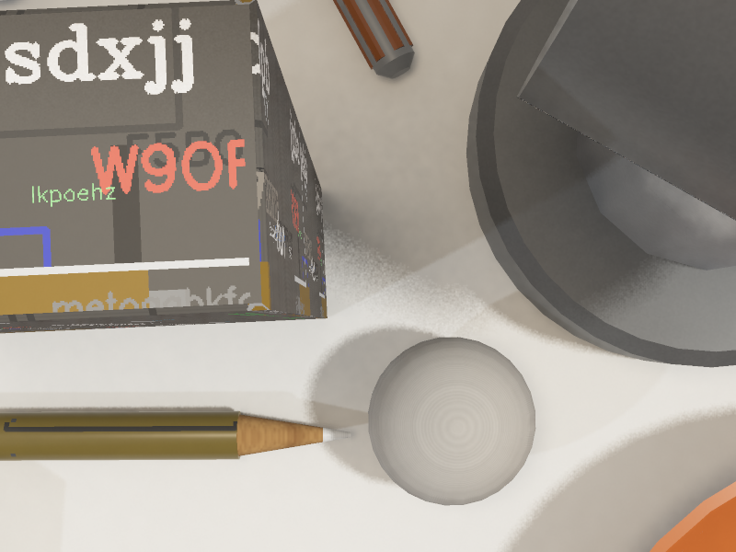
[request] Find the distance between the ball @ 452,420 and the camera.
[reply] The range from the camera to the ball @ 452,420 is 10.3 in.
[request] How far would I have to move to get from the ball @ 452,420 to pixel 189,429 in a straight line?
[reply] The direct distance between the ball @ 452,420 and pixel 189,429 works out to 2.9 in.
[request] Range to pixel 17,3?
[reply] The camera sees pixel 17,3 at a depth of 12.2 in.
[request] Find the depth of pixel 189,429.
[reply] The camera depth at pixel 189,429 is 11.5 in.
